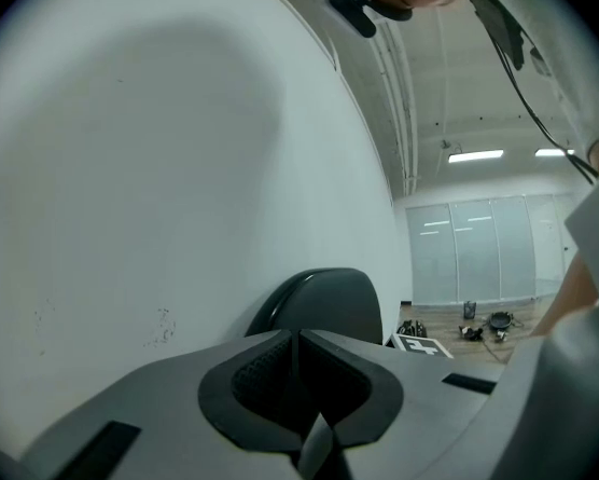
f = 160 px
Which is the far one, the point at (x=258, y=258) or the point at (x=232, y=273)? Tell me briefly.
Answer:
The point at (x=258, y=258) sits farther back.
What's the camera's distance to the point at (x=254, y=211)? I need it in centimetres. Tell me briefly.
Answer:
Roughly 15.3 cm from the viewpoint.
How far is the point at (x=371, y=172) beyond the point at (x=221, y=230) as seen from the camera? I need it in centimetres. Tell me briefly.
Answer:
Looks like 80.1 cm.
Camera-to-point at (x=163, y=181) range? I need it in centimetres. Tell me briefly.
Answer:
I'd estimate 8.7 cm.
